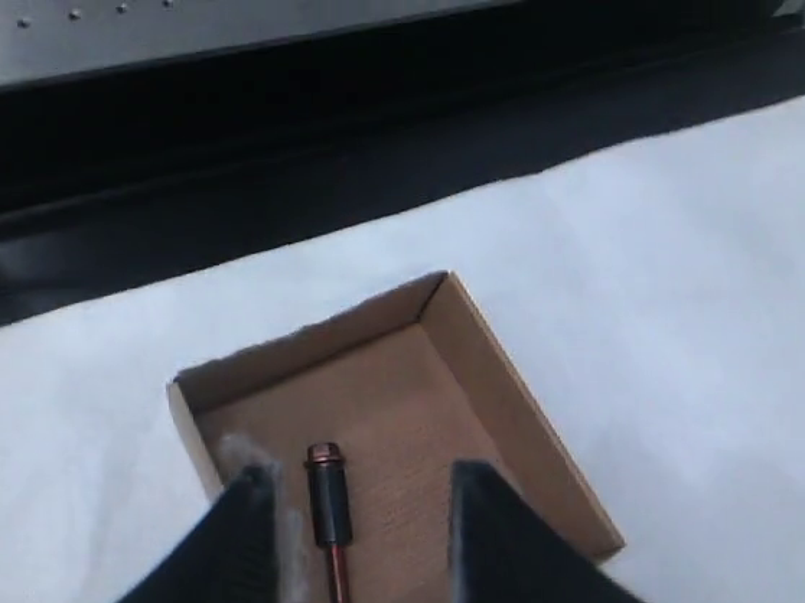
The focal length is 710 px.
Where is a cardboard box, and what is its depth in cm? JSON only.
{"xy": [404, 378], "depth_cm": 38.5}
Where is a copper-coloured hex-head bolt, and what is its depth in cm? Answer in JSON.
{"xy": [323, 462], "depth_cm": 34.6}
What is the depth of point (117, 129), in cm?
42.6
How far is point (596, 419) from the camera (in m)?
0.395
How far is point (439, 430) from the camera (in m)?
0.375
